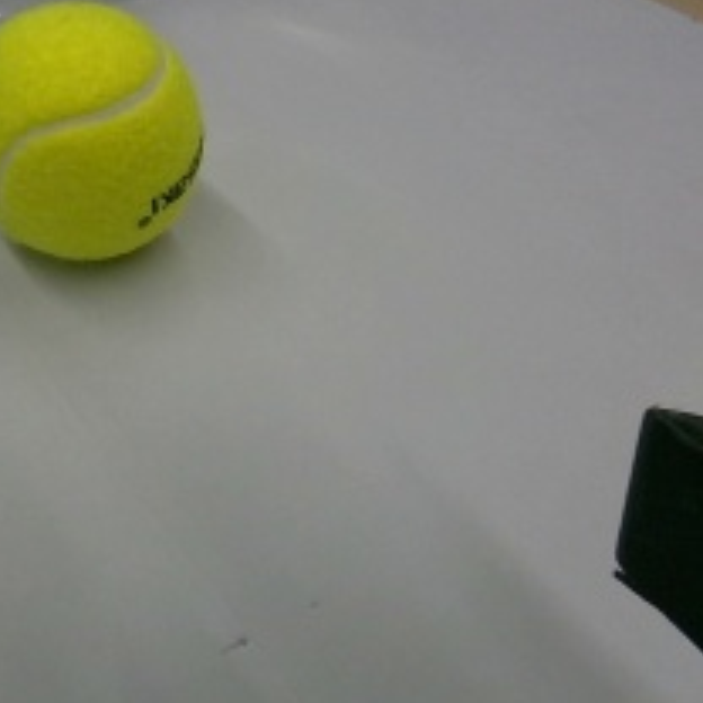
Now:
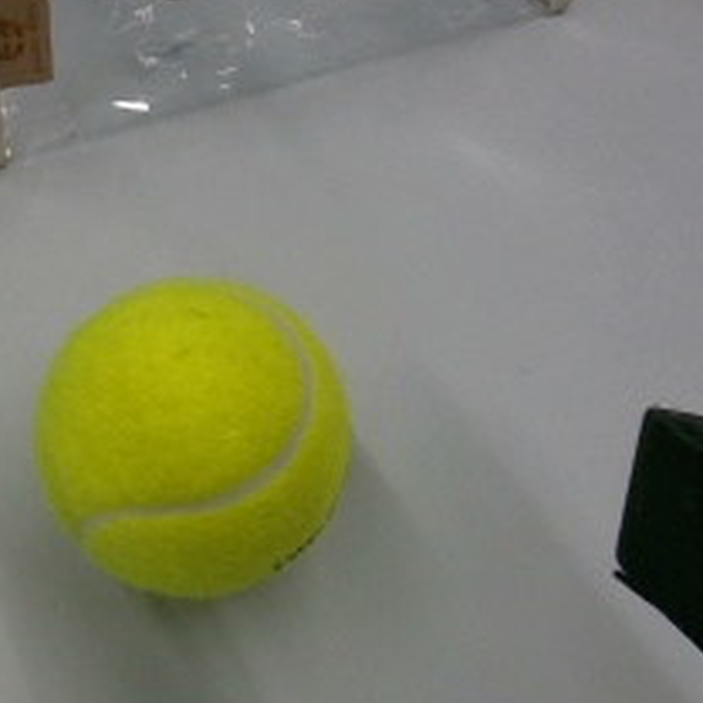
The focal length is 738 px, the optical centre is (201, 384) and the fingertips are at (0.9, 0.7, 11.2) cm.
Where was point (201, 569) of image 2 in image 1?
[93, 182]
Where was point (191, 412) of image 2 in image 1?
[74, 49]
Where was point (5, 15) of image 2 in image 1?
out of view
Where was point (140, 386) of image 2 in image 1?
[35, 39]
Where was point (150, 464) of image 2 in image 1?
[47, 87]
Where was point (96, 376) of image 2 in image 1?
[2, 44]
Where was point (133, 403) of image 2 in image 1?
[31, 49]
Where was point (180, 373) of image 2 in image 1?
[64, 28]
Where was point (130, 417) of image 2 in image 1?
[29, 58]
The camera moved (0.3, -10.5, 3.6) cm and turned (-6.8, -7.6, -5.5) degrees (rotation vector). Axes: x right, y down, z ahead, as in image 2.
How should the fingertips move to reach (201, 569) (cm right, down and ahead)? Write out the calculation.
Match in image 1: (93, 182)
Lens distortion: small
Without the rotation = (93, 182) rotated by (6.8, 7.6, 5.5) degrees = (214, 81)
Disparity in y = 81 − 569 = -488 px
Pixels from centre = 81 − 384 = -303 px
Depth = (focal length × move down − pixels from centre × move ahead) ÷ disparity = (738 × (-10.5) − (-303) × 3.6) ÷ (-488) = (-7749 − (-1090.8)) ÷ (-488) = -6658.2 ÷ (-488) = 13.6 cm
Right of the camera = (x − centre x) × depth ÷ focal length = (201 − 201) × 13.6 ÷ 738 = 0.0 cm
Down from the camera = (y − centre y) × depth ÷ focal length = (569 − 384) × 13.6 ÷ 738 = 3.4 cm
From the fingertips = (right, down, depth) − fingertips = (0.0, 3.4, 13.6) − (0.9, 0.7, 11.2) = (-0.9, 2.7, 2.4) cm
Would closing now pinch that exact spot? no
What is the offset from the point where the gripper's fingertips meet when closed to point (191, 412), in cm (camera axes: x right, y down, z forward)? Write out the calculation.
Match in image 1: (74, 49)
Lens distortion: small
Without the rotation = (74, 49) rotated by (6.8, 7.6, 5.5) degrees = (207, -65)
Disparity in y = -65 − 412 = -477 px
Pixels from centre = -65 − 384 = -449 px
Depth = (focal length × move down − pixels from centre × move ahead) ÷ disparity = (738 × (-10.5) − (-449) × 3.6) ÷ (-477) = (-7749 − (-1616.4)) ÷ (-477) = -6132.6 ÷ (-477) = 12.9 cm
Right of the camera = (x − centre x) × depth ÷ focal length = (191 − 201) × 12.9 ÷ 738 = -0.2 cm
Down from the camera = (y − centre y) × depth ÷ focal length = (412 − 384) × 12.9 ÷ 738 = 0.5 cm
From the fingertips = (right, down, depth) − fingertips = (-0.2, 0.5, 12.9) − (0.9, 0.7, 11.2) = (-1.1, -0.2, 1.7) cm
Would closing now pinch that exact spot? no
